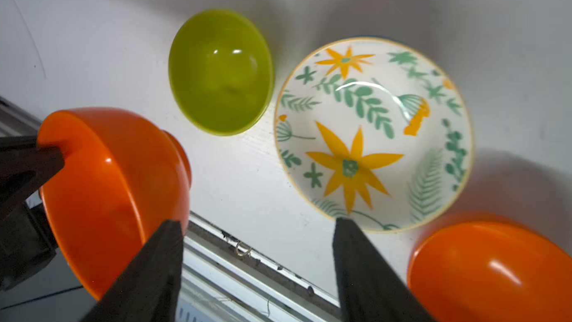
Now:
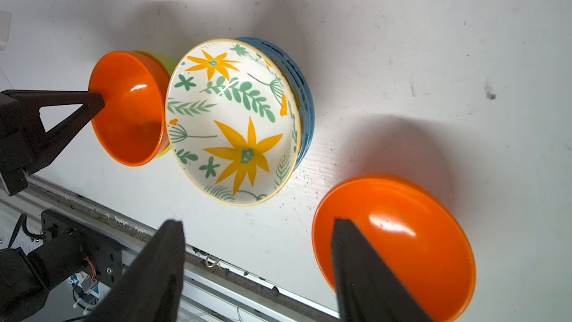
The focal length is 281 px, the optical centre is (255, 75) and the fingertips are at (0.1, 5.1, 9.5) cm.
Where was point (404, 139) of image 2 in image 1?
[518, 181]
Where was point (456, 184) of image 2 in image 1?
out of view
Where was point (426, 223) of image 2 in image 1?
[542, 277]
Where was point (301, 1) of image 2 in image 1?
[432, 6]
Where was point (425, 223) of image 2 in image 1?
[540, 276]
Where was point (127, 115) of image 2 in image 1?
[207, 76]
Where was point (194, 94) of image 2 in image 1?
[307, 88]
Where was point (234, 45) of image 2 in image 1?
[400, 51]
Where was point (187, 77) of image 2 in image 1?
[312, 70]
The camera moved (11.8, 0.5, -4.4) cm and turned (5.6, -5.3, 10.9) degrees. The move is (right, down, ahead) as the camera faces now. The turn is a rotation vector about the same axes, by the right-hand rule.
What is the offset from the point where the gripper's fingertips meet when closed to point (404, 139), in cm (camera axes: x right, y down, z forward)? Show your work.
Same point in image 1: (518, 181)
Lens distortion: small
Without the rotation = (518, 181) rotated by (-5.6, 5.3, -10.9) degrees = (604, 164)
Disparity in x = 604 - 404 = 200 px
Pixels from centre = 604 - 255 = 349 px
Depth = (focal length * move right - pixels from centre * move ahead) / disparity = (281 * 11.8 - 349 * (-4.4)) / 200 = (3315.8 - (-1535.6)) / 200 = 4851.4 / 200 = 24.3 cm
Right of the camera ~ 12.9 cm
Down from the camera ~ 5.2 cm
Offset = (right, down, depth) - fingertips = (12.9, 5.2, 24.3) - (0.1, 5.1, 9.5) = (12.8, 0.1, 14.8) cm
Is that point where the fingertips would close? no
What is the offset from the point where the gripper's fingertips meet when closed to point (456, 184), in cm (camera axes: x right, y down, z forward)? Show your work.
Same point in image 1: out of view, so can't triangulate
Depth by eye ~ 23.5 cm
Right of the camera ~ 16.9 cm
Down from the camera ~ 8.5 cm
Offset = (right, down, depth) - fingertips = (16.9, 8.5, 23.5) - (0.1, 5.1, 9.5) = (16.8, 3.4, 14.0) cm
Is that point where the fingertips would close? no
